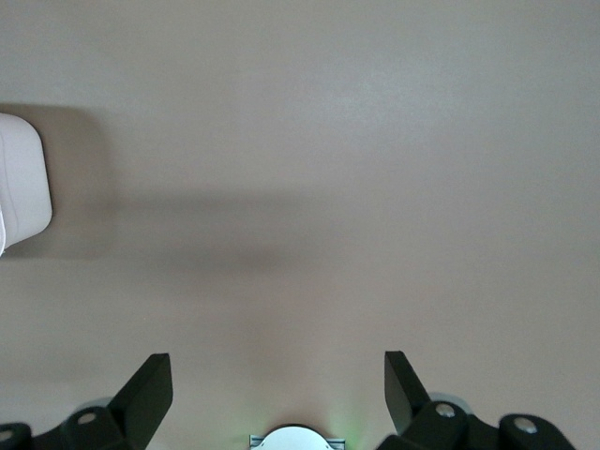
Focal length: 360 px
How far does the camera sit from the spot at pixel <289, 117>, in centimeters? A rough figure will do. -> 57 cm.
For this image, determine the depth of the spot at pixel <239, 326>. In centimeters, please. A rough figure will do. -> 66 cm.
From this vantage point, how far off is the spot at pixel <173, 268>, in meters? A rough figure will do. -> 0.64 m.
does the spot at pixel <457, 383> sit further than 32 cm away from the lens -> Yes.
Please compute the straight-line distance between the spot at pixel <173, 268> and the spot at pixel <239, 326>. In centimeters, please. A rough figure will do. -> 16 cm.
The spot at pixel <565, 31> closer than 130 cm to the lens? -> Yes.
